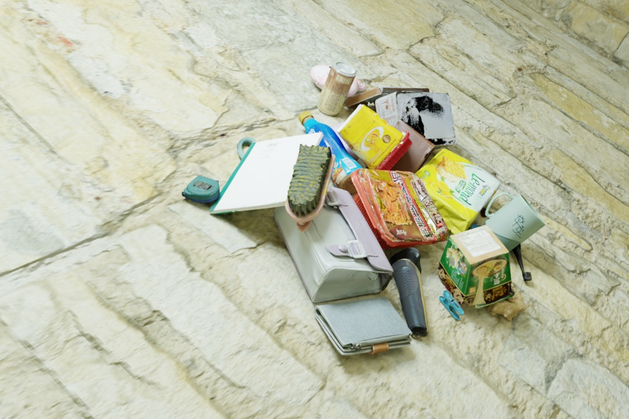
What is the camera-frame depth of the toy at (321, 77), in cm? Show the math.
Edge pixels: (309, 72), (366, 87)
Actual span across the view ≈ 14.7 cm
Span in pixels = sqrt((366 - 309)^2 + (87 - 72)^2) = 59 px
Focal length ≈ 590 px
Depth = focal length * actual span / span in pixels = 590 * 14.7 / 59 = 147.0 cm
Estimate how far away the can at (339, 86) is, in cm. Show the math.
Edge pixels: (346, 63), (326, 114)
Actual span across the view ≈ 12.6 cm
Span in pixels = sqrt((346 - 326)^2 + (114 - 63)^2) = 55 px
Depth = focal length * actual span / span in pixels = 590 * 12.6 / 55 = 135.2 cm
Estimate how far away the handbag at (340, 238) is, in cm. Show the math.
Edge pixels: (329, 188), (377, 293)
Actual span across the view ≈ 19.5 cm
Span in pixels = sqrt((377 - 329)^2 + (293 - 188)^2) = 115 px
Depth = focal length * actual span / span in pixels = 590 * 19.5 / 115 = 100.0 cm
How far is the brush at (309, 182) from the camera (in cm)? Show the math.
Edge pixels: (319, 145), (299, 229)
Actual span across the view ≈ 13.9 cm
Span in pixels = sqrt((319 - 299)^2 + (229 - 145)^2) = 86 px
Depth = focal length * actual span / span in pixels = 590 * 13.9 / 86 = 95.4 cm
